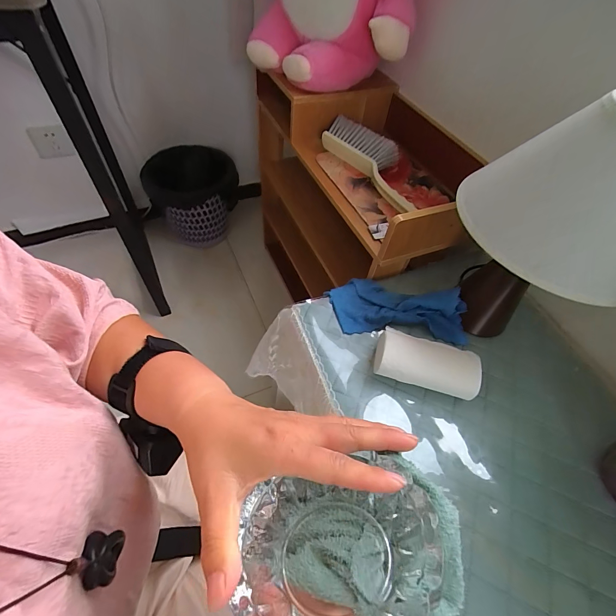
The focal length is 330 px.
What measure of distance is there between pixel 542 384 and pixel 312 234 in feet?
2.00

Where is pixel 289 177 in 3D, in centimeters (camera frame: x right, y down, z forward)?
(-5.0, -34.9, 87.1)

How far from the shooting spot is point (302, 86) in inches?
25.57

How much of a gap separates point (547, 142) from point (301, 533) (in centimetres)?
40.8

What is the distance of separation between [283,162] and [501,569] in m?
0.91

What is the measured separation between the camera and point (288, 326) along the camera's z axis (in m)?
0.49

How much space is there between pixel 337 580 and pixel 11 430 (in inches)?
8.04

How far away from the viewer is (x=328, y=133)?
2.137 feet

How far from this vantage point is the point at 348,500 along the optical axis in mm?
220

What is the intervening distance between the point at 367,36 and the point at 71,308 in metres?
0.68

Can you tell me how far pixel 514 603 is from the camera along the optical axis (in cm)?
31.5

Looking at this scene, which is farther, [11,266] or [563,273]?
[563,273]

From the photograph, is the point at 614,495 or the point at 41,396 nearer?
the point at 41,396

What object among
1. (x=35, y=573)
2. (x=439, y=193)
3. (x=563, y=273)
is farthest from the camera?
(x=439, y=193)

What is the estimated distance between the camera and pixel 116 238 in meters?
1.21

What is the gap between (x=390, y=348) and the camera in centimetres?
41.5

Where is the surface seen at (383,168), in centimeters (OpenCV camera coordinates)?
(15.1, -27.9, 64.9)

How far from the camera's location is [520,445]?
40.8 cm

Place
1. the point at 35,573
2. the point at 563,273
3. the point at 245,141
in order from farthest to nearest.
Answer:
the point at 245,141 > the point at 563,273 > the point at 35,573

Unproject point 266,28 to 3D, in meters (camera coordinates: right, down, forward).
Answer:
(-0.092, -0.623, 0.724)

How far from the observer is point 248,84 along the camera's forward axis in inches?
39.77

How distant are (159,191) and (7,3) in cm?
61.3

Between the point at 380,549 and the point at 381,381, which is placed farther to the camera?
the point at 381,381
